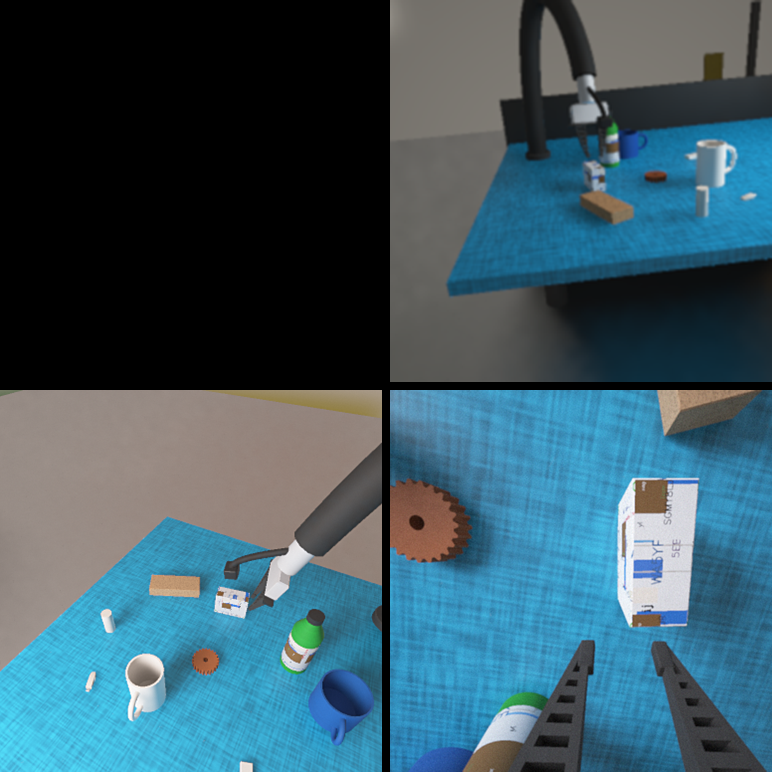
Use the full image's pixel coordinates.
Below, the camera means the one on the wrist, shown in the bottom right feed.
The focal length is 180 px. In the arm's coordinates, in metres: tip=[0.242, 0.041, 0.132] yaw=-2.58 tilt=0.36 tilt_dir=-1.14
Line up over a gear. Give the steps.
Gear: at (409, 522)
Where the gripper would land: (612, 605)
Error right in the picture ≈ -0.149 m
Error up in the picture ≈ 0.068 m
Picture right, in the arm's axes = (cos(yaw), sin(yaw)) = (cos(-2.58), sin(-2.58)) = (-0.846, -0.533)
Picture up, in the arm's axes = (-sin(yaw), cos(yaw)) = (0.533, -0.846)
Move = error right * picture right + error up * picture up = -0.149 * (-0.846, -0.533) + 0.068 * (0.533, -0.846) = (0.162, 0.022) m
Goal = tip + move = (0.242, 0.041) + (0.162, 0.022) = (0.404, 0.063) m
Length of the move = sqrt(0.162^2 + 0.022^2) = 0.163 m
Already lined up (within 0.02 m)? 0.163 >= 0.02, so no
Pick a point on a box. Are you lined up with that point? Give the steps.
Box: at (657, 551)
Where the gripper would land: (612, 605)
Error right in the picture ≈ 0.016 m
Error up in the picture ≈ 0.049 m
Picture right, in the arm's axes = (cos(yaw), sin(yaw)) = (cos(-2.58), sin(-2.58)) = (-0.846, -0.533)
Picture up, in the arm's axes = (-sin(yaw), cos(yaw)) = (0.533, -0.846)
Move = error right * picture right + error up * picture up = 0.016 * (-0.846, -0.533) + 0.049 * (0.533, -0.846) = (0.013, -0.050) m
Goal = tip + move = (0.242, 0.041) + (0.013, -0.050) = (0.255, -0.009) m
Length of the move = sqrt(0.013^2 + (-0.050)^2) = 0.052 m
Lined up (within 0.02 m)? 0.052 >= 0.02, so no
